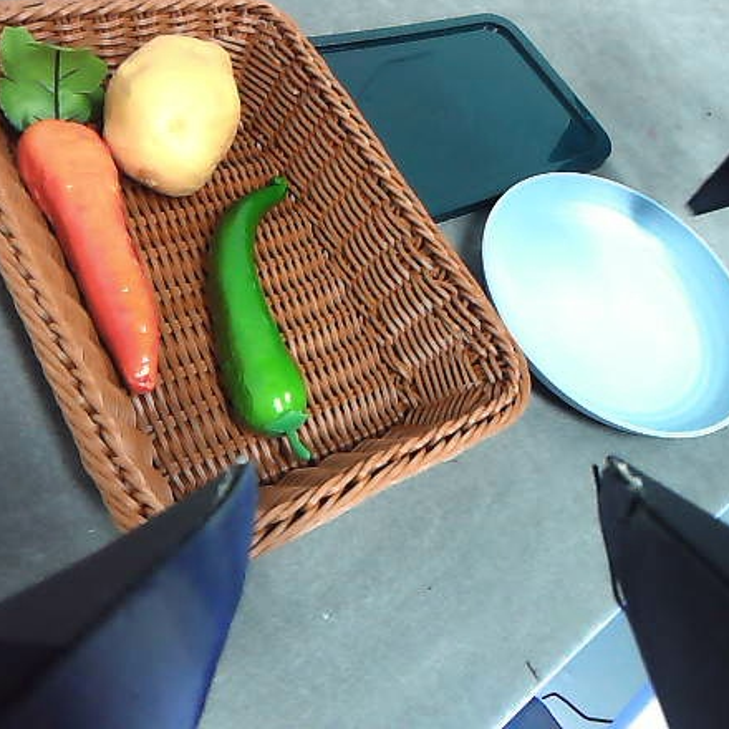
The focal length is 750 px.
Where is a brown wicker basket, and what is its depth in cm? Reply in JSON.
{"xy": [411, 363], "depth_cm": 38.7}
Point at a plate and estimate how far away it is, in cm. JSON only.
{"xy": [628, 318], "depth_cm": 49.3}
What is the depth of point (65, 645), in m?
0.07
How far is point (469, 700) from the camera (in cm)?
32.9
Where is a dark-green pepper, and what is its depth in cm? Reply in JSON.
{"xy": [264, 385], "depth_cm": 31.9}
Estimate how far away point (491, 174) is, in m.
0.51
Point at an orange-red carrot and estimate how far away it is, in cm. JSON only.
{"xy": [70, 173], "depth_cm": 33.5}
